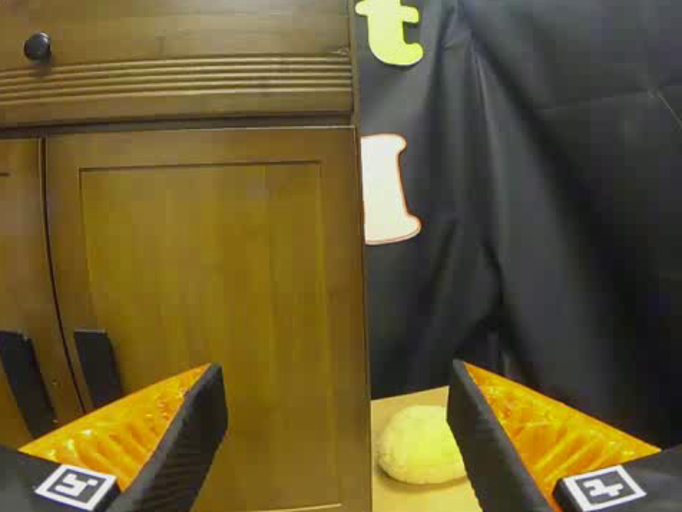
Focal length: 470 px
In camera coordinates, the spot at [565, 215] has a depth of 962 millimeters.
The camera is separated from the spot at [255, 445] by 431 millimeters.
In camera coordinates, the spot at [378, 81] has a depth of 1236 millimeters.
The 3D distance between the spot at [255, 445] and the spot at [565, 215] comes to 859 millimeters.
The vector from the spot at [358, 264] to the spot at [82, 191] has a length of 252 millimeters.
